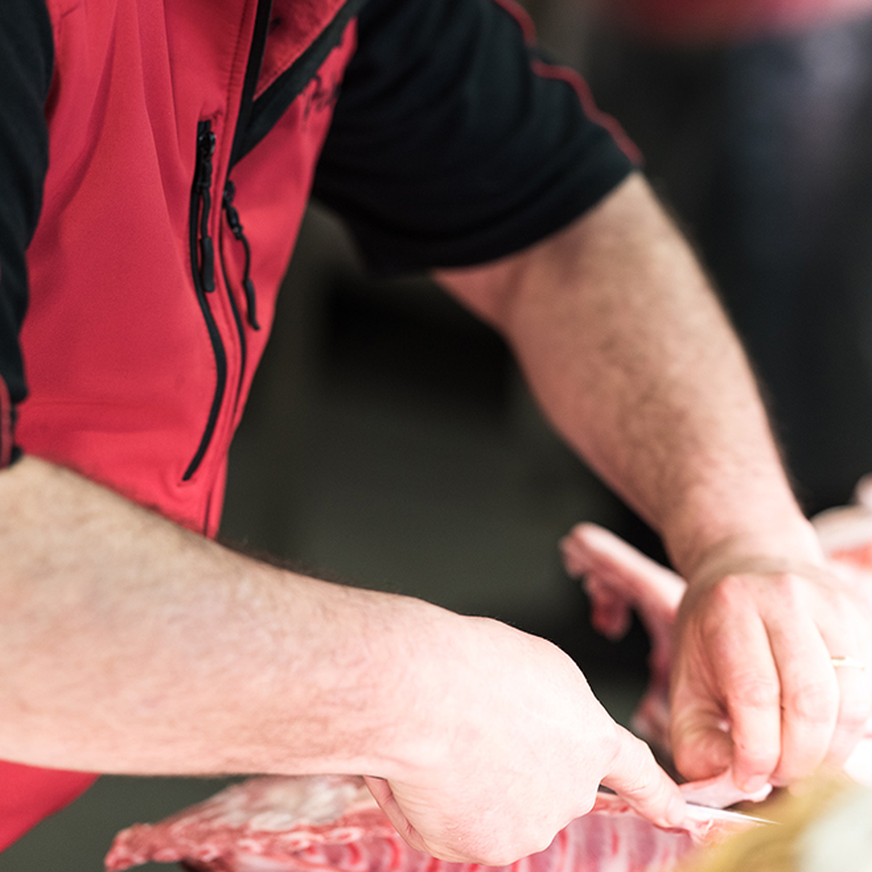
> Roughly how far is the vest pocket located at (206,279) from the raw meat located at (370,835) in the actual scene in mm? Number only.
302
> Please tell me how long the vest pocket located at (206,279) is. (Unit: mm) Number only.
172
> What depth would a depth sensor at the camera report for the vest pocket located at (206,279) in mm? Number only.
708
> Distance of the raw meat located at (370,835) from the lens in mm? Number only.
756
